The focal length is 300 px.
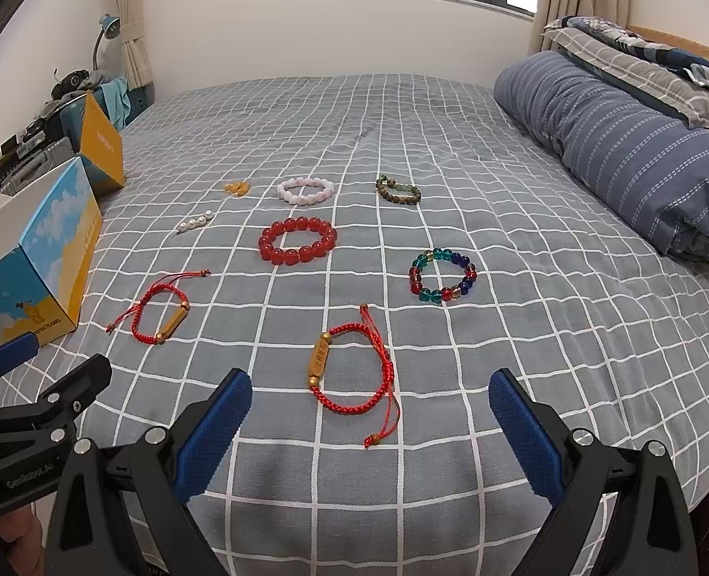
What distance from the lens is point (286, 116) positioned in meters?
0.728

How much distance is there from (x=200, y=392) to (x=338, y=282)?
14.3 centimetres

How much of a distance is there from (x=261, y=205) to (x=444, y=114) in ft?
2.283

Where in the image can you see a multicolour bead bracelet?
(443, 276)

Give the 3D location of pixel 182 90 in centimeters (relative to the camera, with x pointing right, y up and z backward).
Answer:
(-80.9, 90.3, -100.7)

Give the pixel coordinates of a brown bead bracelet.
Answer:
(398,191)

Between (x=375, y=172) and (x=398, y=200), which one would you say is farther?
(x=375, y=172)

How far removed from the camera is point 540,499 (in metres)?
0.124

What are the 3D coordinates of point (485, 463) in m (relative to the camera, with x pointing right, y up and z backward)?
(0.077, -0.106, -0.148)

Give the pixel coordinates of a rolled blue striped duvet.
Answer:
(636,157)

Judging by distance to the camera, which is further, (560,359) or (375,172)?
(375,172)

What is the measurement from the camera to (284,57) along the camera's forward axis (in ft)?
3.061

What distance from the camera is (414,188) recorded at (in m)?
0.377

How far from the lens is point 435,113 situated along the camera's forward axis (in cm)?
76.0

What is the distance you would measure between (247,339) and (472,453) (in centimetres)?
17.5

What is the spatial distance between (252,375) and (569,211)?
1.461ft

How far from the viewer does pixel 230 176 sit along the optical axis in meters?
0.439

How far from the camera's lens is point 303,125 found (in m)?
0.656

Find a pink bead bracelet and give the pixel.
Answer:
(306, 191)

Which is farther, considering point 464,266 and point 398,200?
point 398,200

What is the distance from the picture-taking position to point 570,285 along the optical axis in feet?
0.829
